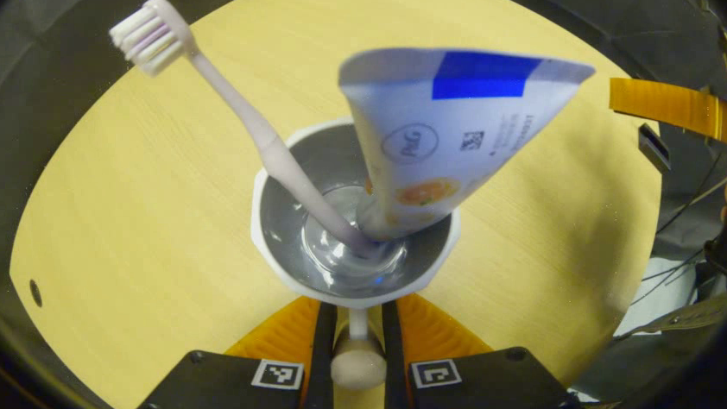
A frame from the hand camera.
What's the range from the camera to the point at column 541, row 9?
It's roughly 14.8 in from the lens.
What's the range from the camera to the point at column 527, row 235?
It's roughly 8.6 in from the lens.
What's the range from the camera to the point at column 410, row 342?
It's roughly 3.6 in from the lens.
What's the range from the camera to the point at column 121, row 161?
It's roughly 9.0 in from the lens.
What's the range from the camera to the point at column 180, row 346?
It's roughly 7.0 in from the lens.
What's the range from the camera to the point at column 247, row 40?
It's roughly 11.4 in from the lens.
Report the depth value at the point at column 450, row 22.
Looks like 11.8 in.
